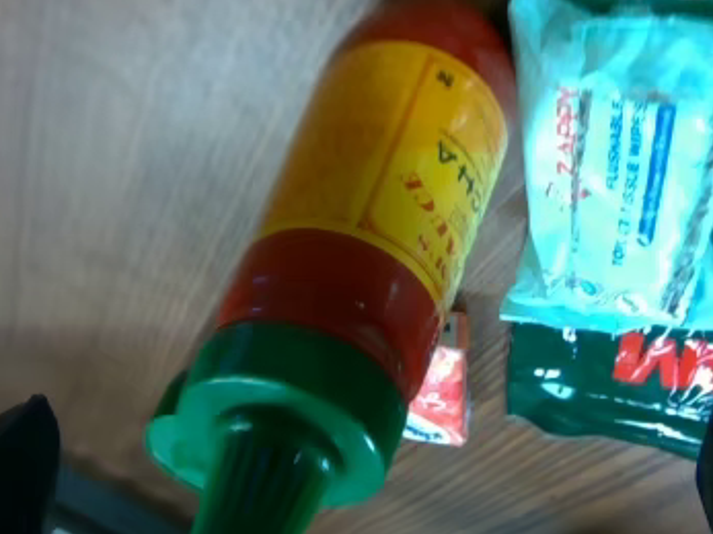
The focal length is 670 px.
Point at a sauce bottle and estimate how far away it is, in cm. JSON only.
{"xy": [282, 415], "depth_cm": 11.2}
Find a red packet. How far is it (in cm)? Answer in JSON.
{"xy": [440, 407], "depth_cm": 31.5}
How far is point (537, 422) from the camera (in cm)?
33.0
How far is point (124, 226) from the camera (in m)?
0.333
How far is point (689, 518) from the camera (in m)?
0.363
